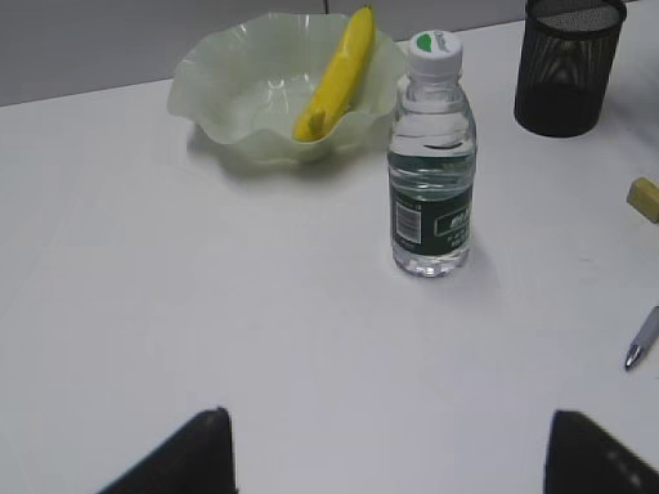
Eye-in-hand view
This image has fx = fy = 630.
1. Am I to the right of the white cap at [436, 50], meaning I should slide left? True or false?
False.
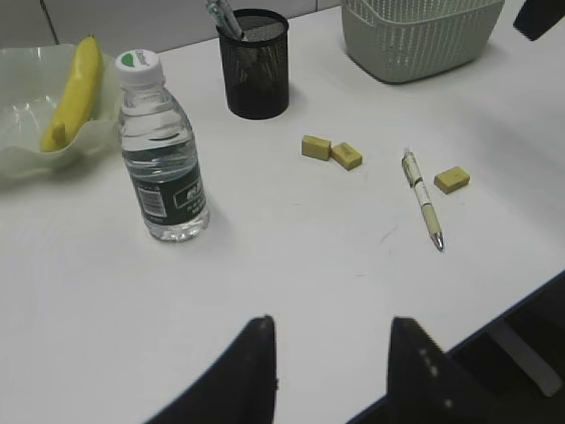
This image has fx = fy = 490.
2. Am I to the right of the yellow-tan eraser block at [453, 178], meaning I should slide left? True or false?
False.
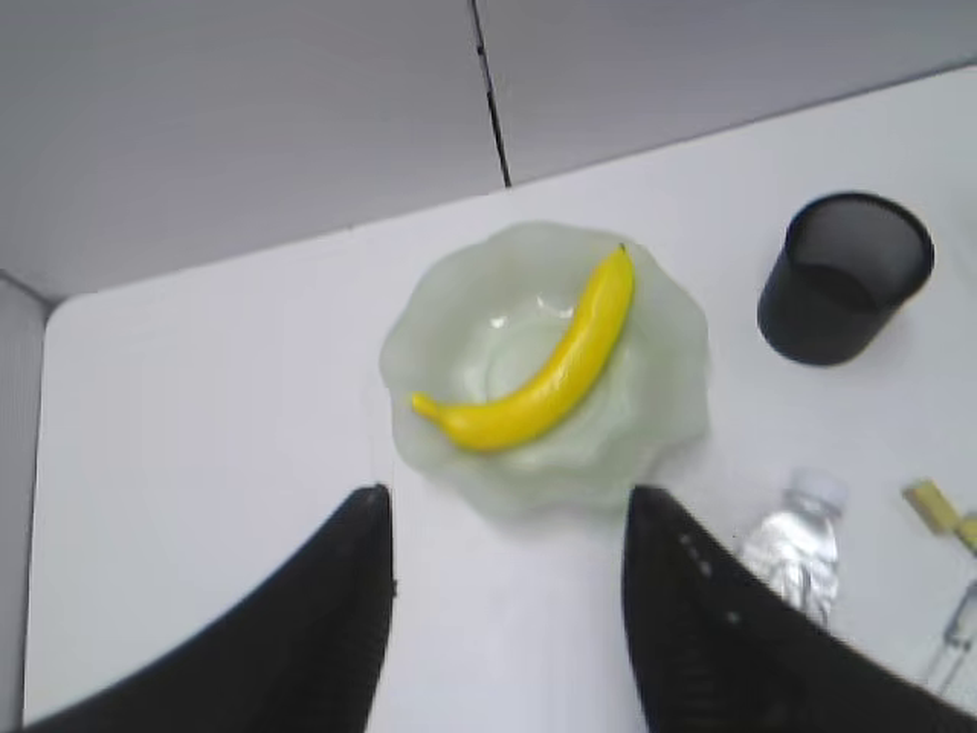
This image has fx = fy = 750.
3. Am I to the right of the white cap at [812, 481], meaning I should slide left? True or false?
False.
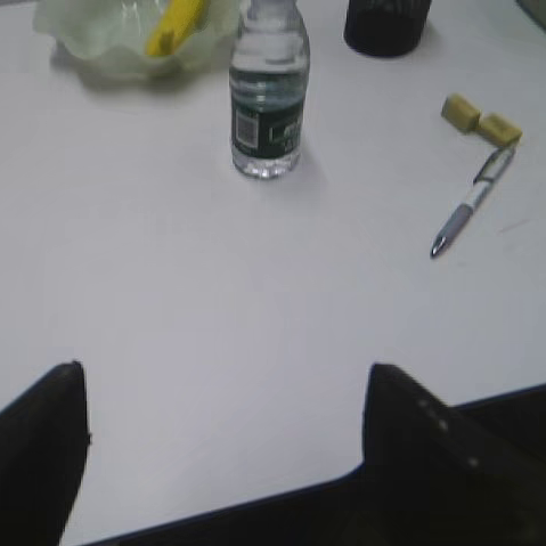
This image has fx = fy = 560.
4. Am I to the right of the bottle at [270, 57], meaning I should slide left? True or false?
False.
